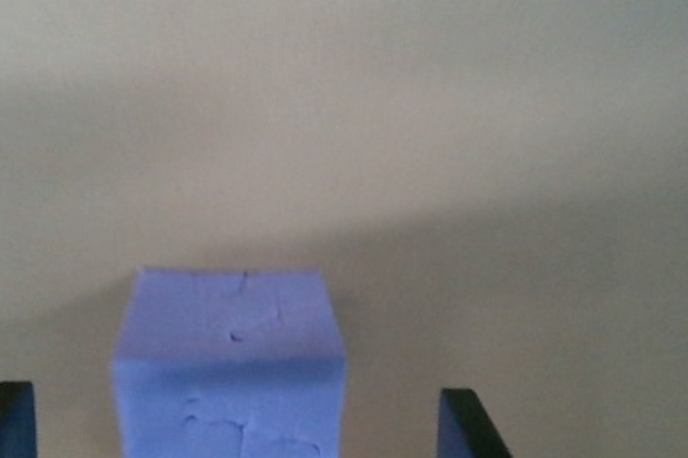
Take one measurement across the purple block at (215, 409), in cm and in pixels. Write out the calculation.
Physical span ≈ 5.7 cm
Edge pixels: (119, 409), (340, 409)
Span in pixels = 340 - 119 = 221 px
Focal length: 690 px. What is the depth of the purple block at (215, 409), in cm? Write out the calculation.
Depth = focal length × physical span / span in pixels = 690 × 5.7 / 221 = 17.8 cm
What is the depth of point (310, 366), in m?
0.17
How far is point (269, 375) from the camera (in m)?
0.17
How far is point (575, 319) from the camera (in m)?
0.24
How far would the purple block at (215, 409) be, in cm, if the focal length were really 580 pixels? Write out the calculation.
Depth = focal length × physical span / span in pixels = 580 × 5.7 / 221 = 15.0 cm
